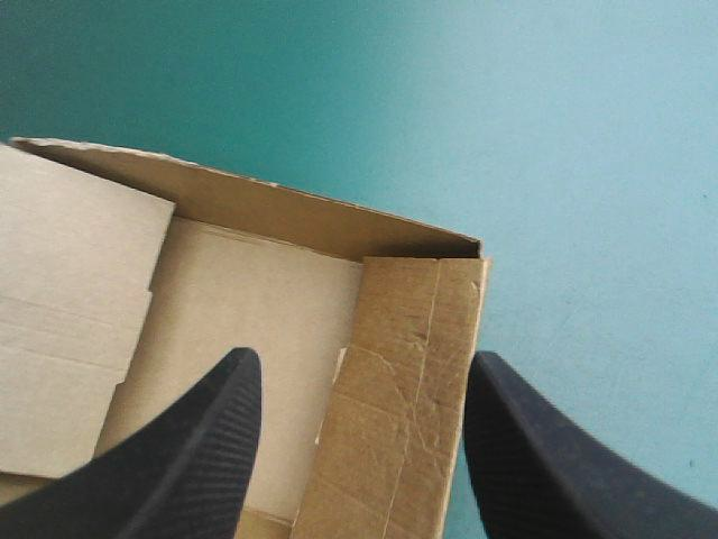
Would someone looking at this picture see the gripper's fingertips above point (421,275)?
No
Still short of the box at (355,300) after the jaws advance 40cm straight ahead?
No
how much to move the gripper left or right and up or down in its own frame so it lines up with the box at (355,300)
0.4cm to the left and 8.1cm down
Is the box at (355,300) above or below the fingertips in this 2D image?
Above
